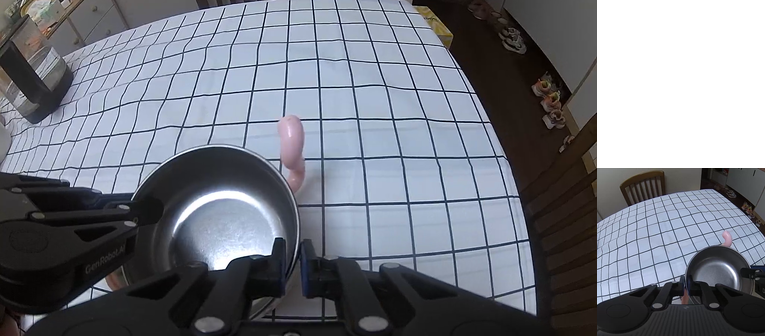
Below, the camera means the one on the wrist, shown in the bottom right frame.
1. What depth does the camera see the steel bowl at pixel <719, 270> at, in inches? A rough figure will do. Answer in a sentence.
Looking through the camera, the steel bowl at pixel <719, 270> is about 7in away.
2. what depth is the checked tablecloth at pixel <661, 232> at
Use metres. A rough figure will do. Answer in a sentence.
Relative to the camera, the checked tablecloth at pixel <661, 232> sits at a depth of 0.28m.
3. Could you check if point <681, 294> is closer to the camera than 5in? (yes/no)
Yes
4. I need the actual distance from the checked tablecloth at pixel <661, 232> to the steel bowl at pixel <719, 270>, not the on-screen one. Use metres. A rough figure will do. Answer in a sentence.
The actual distance between the checked tablecloth at pixel <661, 232> and the steel bowl at pixel <719, 270> is close to 0.19m.
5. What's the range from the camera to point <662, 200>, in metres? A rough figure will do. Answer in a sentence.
From the viewpoint of this photo, point <662, 200> is 0.37m away.
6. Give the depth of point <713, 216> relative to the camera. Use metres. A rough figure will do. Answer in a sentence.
Point <713, 216> sits 0.31m from the camera.
